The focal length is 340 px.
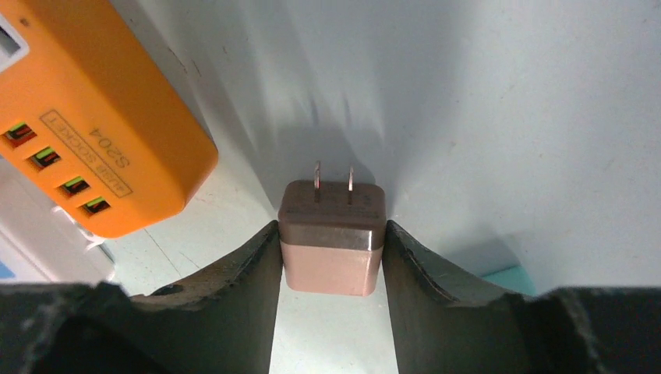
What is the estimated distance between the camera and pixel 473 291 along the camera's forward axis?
0.236ft

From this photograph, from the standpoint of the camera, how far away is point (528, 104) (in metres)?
0.118

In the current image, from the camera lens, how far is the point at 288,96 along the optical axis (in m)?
0.123

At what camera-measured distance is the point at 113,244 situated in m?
0.179

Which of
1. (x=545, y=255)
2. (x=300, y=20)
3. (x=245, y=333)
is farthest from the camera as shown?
(x=545, y=255)

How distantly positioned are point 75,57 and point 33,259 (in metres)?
0.106

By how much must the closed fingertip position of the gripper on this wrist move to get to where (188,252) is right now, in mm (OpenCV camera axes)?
(-76, 16, 27)

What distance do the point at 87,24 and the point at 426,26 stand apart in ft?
0.339

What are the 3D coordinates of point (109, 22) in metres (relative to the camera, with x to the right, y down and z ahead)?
(-0.072, -0.053, 0.106)

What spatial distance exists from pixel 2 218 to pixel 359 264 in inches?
5.78

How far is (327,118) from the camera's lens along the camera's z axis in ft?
0.418

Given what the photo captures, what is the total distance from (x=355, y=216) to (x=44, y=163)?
11.0 cm

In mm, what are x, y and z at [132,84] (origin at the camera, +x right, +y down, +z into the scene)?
(-65, -33, 107)

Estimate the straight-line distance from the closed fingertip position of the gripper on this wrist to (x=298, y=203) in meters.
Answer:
0.027

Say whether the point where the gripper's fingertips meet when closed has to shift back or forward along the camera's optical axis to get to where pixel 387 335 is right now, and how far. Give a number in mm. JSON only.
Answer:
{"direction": "forward", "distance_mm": 56}

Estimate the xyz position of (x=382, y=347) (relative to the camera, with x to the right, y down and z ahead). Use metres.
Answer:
(0.031, 0.103, 0.215)

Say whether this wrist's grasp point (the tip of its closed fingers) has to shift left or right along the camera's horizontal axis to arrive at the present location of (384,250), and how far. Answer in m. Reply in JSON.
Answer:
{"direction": "right", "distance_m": 0.021}

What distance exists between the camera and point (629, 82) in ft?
0.364

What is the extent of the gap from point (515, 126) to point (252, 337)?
11.4cm

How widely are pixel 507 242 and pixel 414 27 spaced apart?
0.349ft

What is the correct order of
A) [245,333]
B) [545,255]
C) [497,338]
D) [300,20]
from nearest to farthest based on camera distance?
[497,338] → [245,333] → [300,20] → [545,255]

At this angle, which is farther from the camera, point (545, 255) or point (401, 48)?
point (545, 255)

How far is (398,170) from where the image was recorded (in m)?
0.138

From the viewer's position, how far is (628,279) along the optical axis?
163mm

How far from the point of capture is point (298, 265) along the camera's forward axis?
0.444ft

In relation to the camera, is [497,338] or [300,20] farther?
[300,20]

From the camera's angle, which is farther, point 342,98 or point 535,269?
point 535,269
